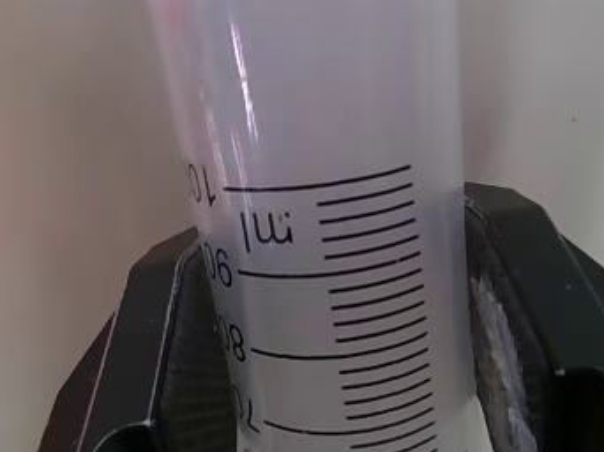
[request] Where along the depth axis is the spot at (x=327, y=221), counting from the camera in centimetres?
[reply] 7.7 cm
[request] Is distance camera to the spot at (x=357, y=436) smaller than 20 cm?
[reply] Yes
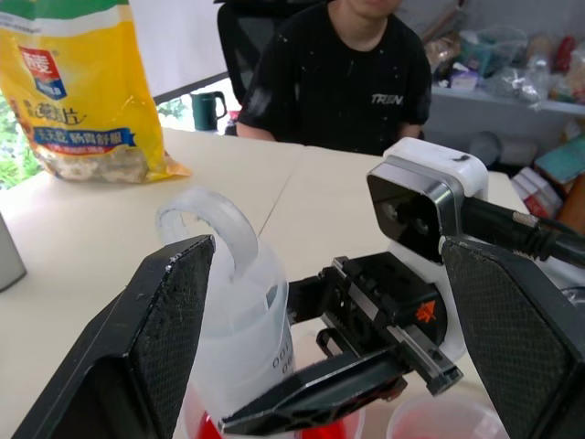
[request] Where along the depth axis is the spot at (x=172, y=346), counting from the camera in centimetres?
[reply] 7.2 cm
[request] Is distance camera to the spot at (x=356, y=335) smaller than 30 cm?
[reply] Yes
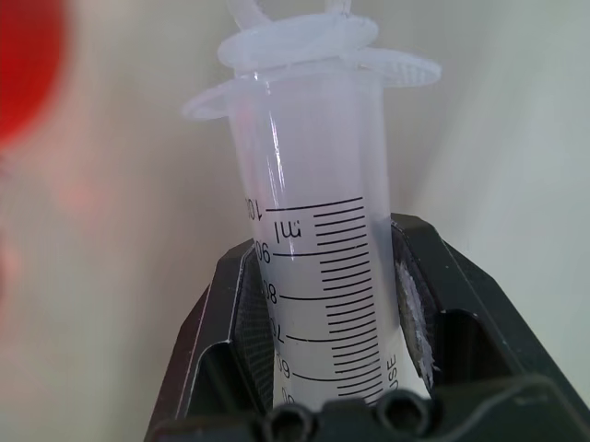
[request] Where along the depth axis is the spot at (x=442, y=253), counting from the camera in centimetres?
[reply] 7.0 cm
[request] Is distance camera to the spot at (x=206, y=319) smaller than 10 cm?
[reply] Yes
